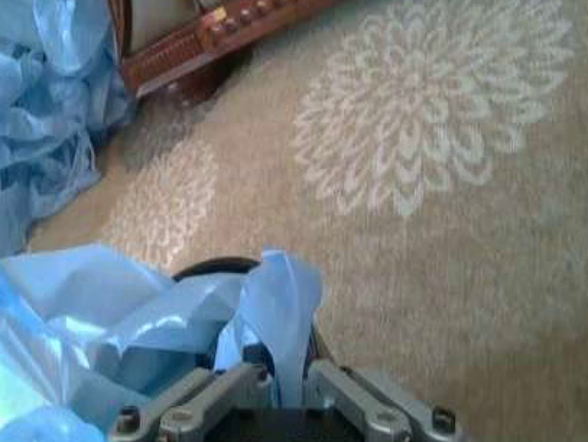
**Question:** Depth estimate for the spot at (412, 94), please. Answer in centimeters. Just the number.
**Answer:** 77.8

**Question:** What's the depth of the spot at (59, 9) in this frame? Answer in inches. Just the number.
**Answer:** 42.9

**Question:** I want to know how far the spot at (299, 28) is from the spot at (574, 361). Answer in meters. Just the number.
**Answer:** 0.786

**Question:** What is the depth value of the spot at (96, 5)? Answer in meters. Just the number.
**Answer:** 1.090

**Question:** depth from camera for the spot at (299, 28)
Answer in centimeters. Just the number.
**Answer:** 107.9

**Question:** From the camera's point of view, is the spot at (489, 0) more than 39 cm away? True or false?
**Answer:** True.

